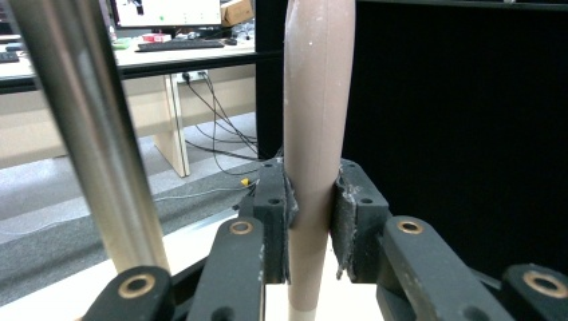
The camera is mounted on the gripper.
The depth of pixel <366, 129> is 121.7 centimeters.
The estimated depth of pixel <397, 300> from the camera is 6.7 centimeters.
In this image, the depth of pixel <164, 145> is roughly 195.5 centimeters.
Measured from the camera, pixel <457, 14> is 80.2 centimeters away.
